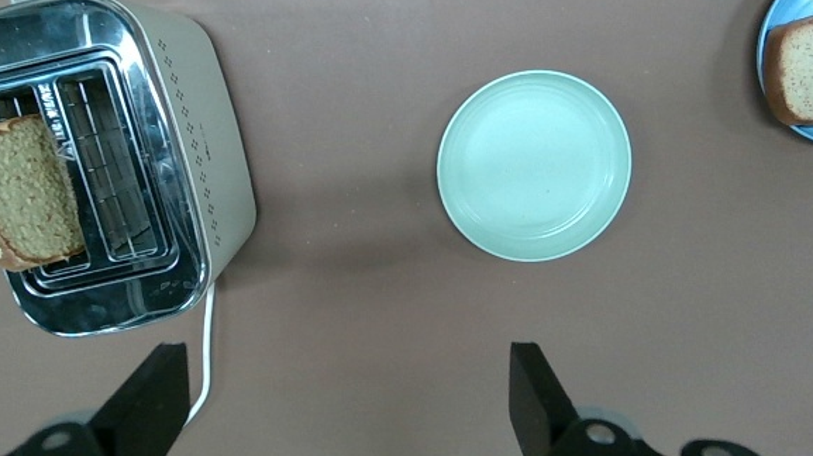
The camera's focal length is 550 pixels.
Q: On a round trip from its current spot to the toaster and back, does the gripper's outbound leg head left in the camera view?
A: yes
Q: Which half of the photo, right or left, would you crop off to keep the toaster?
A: right
